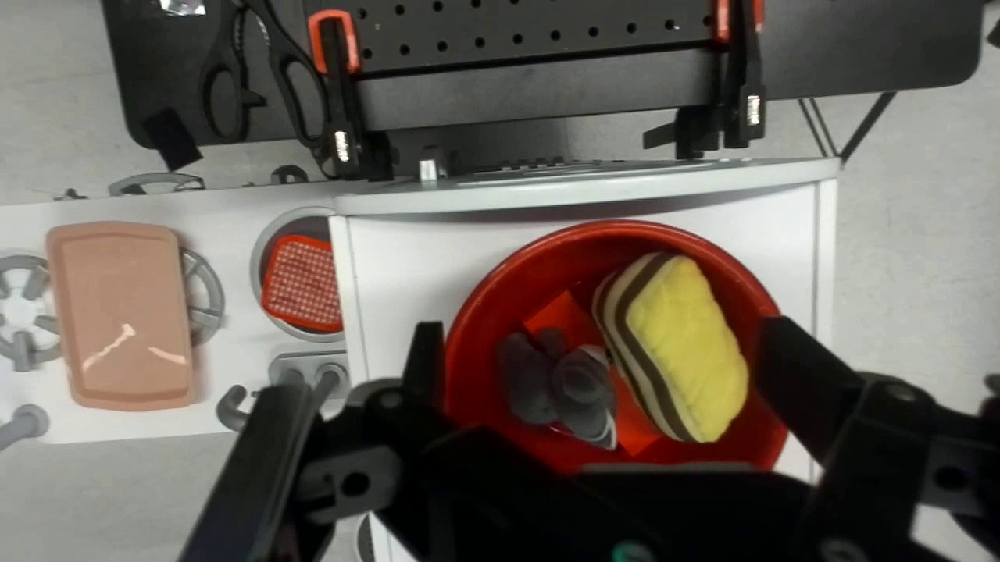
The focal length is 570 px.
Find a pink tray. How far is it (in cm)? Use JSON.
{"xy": [121, 312], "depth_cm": 66.9}
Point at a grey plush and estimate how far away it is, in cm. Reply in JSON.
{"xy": [566, 382], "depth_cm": 25.2}
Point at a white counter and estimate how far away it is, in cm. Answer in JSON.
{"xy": [390, 274], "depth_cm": 29.7}
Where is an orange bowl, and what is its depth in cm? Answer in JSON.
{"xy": [616, 229], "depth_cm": 24.1}
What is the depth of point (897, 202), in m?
1.10
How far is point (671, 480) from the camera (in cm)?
9.6
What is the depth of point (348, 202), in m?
0.27
